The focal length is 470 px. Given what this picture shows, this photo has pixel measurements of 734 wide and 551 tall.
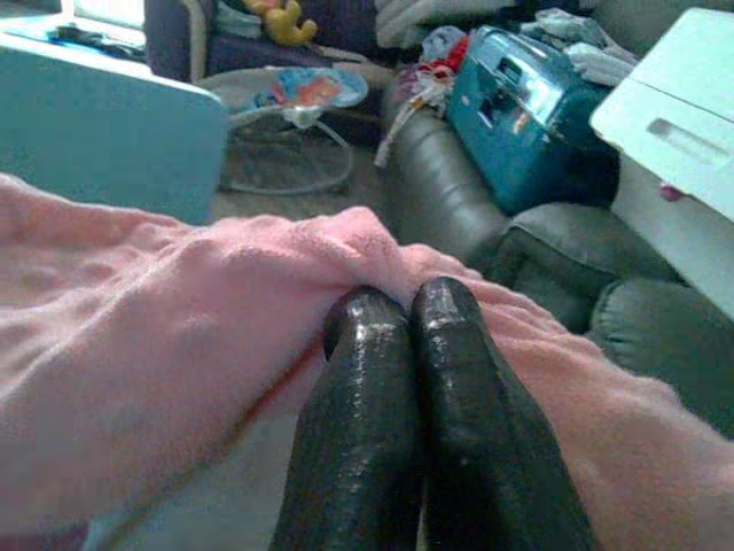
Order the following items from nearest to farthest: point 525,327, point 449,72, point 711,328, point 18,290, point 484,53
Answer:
point 525,327 → point 18,290 → point 711,328 → point 484,53 → point 449,72

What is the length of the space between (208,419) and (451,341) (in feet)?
0.16

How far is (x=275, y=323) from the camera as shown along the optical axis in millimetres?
96

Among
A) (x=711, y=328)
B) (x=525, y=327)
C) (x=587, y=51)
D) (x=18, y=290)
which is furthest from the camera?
(x=587, y=51)

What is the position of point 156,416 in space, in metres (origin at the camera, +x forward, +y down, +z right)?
(0.087, 0.027, -0.039)

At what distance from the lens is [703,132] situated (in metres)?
0.55

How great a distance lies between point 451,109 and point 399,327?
1.30 m

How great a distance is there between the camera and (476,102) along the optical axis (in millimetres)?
1116

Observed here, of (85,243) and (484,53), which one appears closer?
(85,243)

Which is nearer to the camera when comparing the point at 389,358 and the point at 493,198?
the point at 389,358

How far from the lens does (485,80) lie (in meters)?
1.08

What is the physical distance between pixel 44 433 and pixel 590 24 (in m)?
1.28

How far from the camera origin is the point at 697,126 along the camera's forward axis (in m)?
0.56

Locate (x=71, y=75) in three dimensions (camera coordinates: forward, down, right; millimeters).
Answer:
(519, -221, -330)

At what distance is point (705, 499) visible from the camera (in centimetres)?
7.8

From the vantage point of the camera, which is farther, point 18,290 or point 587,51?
point 587,51

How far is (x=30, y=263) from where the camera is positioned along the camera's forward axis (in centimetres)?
16.3

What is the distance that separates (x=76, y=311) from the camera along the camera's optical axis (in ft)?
0.42

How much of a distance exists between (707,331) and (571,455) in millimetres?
583

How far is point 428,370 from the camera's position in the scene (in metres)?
0.07

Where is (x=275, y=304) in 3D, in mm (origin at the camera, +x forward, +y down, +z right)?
(97, 7, -19)

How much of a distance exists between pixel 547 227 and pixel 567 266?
81 mm
